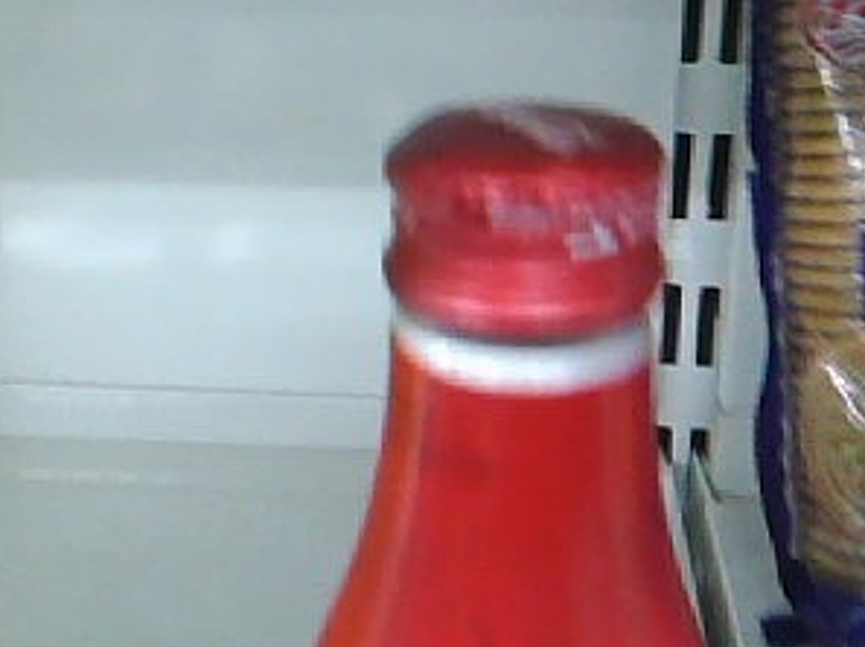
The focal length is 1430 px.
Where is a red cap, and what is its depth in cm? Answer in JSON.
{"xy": [525, 199], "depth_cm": 13.4}
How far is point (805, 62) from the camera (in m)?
0.371
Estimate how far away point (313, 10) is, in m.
0.433
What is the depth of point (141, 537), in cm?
42.4
